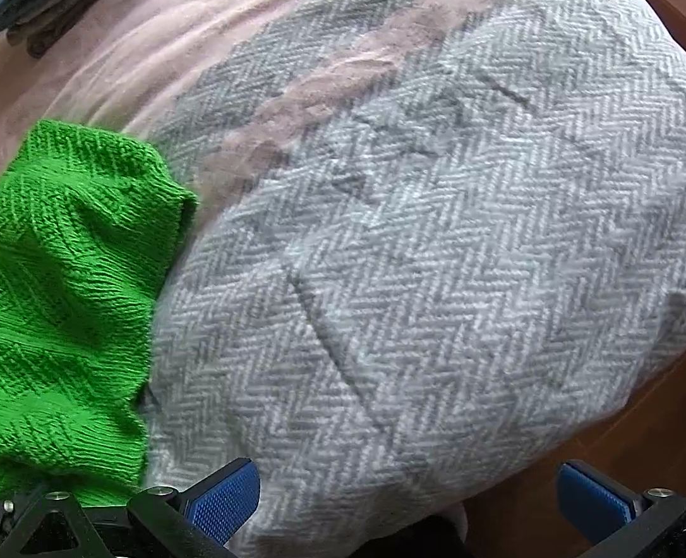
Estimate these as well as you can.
### depth from camera for the green garment
324 millimeters.

### Depth reading at the herringbone blanket @ x=469, y=261?
238 millimeters.

### What's the camera depth reading for the pink sheet @ x=152, y=40?
370 millimeters.

